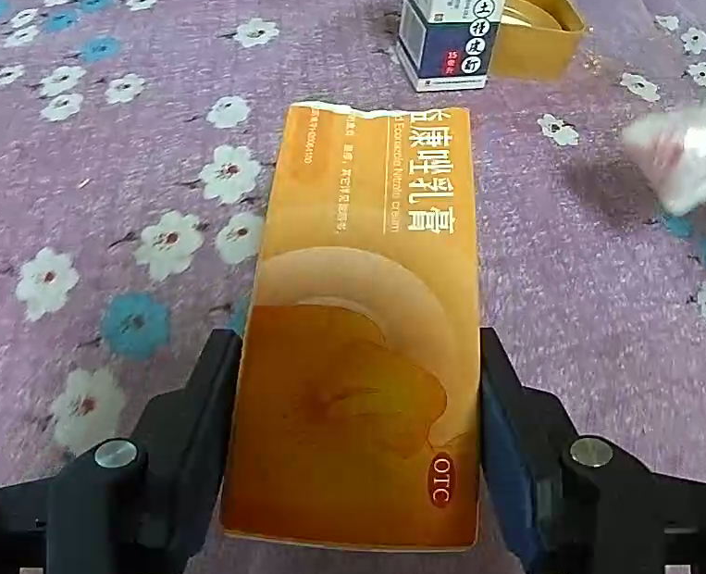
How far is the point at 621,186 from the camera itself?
0.726ft

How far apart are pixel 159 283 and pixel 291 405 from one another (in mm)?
90

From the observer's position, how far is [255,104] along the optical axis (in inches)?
9.06

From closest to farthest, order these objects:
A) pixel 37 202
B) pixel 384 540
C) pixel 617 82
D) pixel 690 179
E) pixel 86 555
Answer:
pixel 86 555 < pixel 384 540 < pixel 690 179 < pixel 37 202 < pixel 617 82

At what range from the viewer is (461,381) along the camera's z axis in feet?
0.35

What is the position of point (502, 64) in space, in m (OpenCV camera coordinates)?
(0.075, -0.108, 0.258)

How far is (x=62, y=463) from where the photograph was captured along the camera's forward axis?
139mm

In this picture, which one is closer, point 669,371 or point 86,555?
point 86,555

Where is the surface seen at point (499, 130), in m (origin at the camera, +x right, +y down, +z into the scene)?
(0.064, -0.067, 0.235)

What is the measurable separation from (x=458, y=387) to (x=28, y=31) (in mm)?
295

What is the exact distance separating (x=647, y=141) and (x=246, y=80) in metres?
0.17

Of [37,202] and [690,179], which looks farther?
[37,202]

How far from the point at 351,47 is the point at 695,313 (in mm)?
199

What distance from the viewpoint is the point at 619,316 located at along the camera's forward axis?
0.18 metres

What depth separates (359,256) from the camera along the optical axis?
0.12 metres

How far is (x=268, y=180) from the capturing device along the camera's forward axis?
0.21m

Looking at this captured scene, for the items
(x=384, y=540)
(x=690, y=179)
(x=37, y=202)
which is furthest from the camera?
(x=37, y=202)

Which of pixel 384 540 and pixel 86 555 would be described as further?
pixel 384 540

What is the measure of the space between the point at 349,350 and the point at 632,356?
0.11m

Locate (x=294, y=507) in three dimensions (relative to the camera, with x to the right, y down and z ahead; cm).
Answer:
(-1.0, 4.0, 9.7)

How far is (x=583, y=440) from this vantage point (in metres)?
0.08

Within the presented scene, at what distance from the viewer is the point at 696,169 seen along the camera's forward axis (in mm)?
158

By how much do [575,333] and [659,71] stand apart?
0.676 ft
